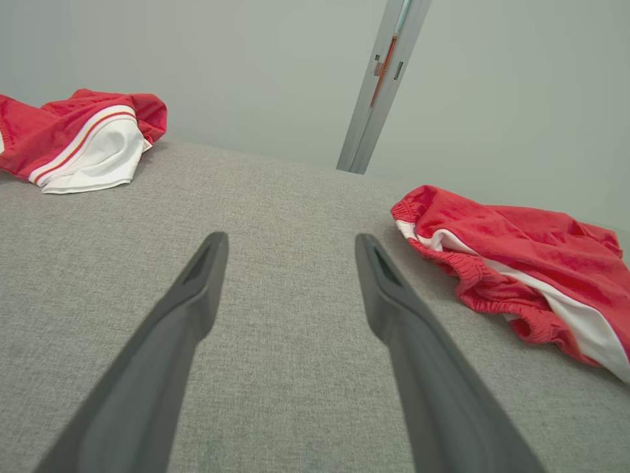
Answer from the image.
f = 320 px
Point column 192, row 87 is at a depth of 64.8 cm.
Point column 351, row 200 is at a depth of 38.4 cm.
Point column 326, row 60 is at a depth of 64.6 cm.
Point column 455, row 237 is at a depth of 27.8 cm.
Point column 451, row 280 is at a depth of 30.2 cm.
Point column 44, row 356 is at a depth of 16.2 cm.
